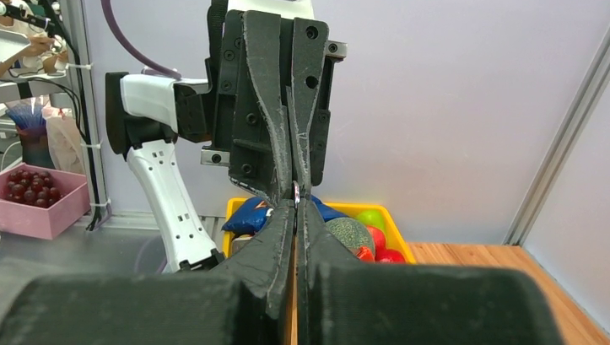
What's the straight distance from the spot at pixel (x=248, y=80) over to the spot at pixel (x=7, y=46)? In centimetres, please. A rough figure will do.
37cm
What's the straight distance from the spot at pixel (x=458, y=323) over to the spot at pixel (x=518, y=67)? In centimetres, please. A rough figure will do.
87cm
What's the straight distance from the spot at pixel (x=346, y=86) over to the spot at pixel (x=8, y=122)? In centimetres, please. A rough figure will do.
105cm
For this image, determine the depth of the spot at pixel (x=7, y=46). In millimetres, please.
395mm
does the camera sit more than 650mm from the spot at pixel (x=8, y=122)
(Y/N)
Y
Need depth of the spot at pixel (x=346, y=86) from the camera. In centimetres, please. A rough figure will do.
74cm
